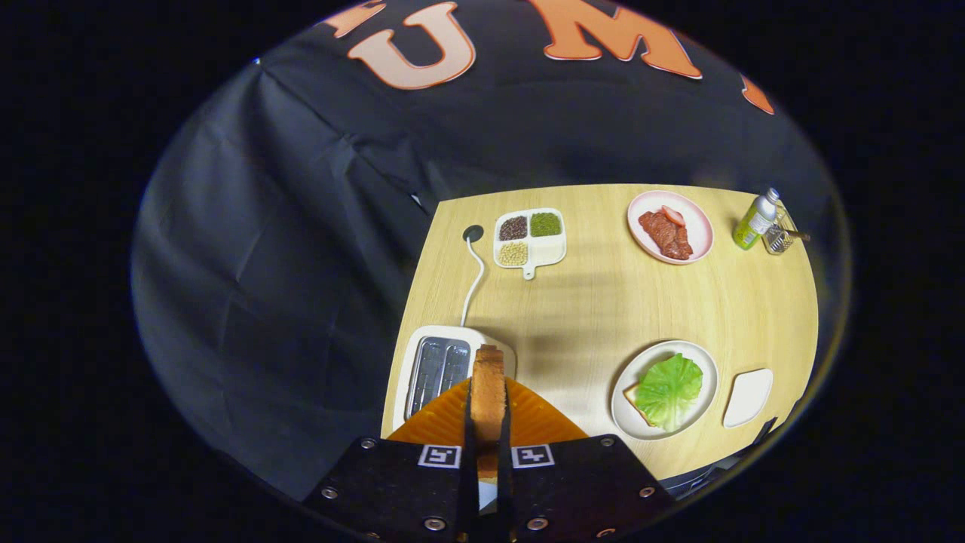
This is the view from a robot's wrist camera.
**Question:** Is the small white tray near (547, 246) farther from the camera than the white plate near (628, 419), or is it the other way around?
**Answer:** The small white tray

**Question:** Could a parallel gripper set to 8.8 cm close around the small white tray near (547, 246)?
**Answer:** No

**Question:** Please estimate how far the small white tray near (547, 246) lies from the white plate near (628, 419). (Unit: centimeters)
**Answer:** About 40.8 cm

